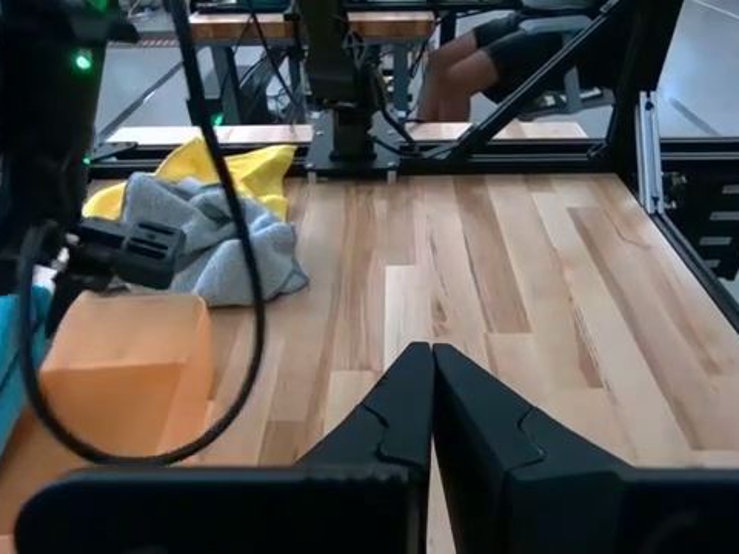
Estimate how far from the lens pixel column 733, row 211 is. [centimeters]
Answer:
The depth is 68.7 centimeters.
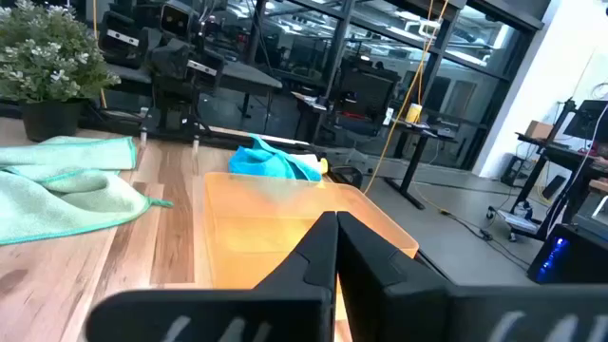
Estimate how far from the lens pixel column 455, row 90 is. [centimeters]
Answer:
The depth is 463.6 centimeters.
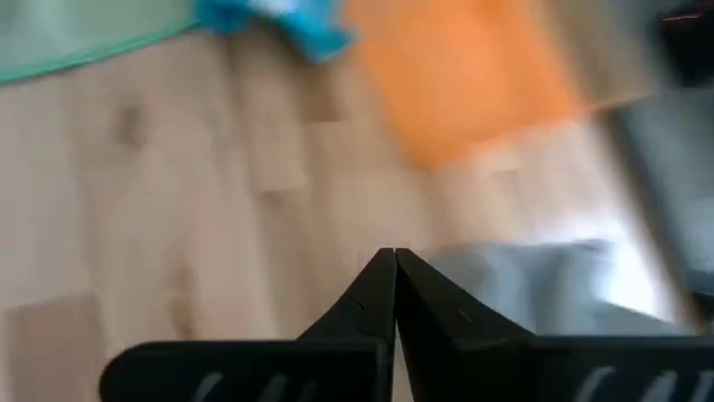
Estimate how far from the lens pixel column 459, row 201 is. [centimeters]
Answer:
The depth is 31.1 centimeters.
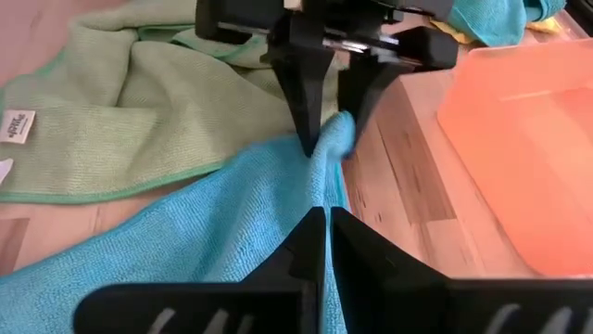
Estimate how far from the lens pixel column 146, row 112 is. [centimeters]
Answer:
The depth is 23.4 centimeters.
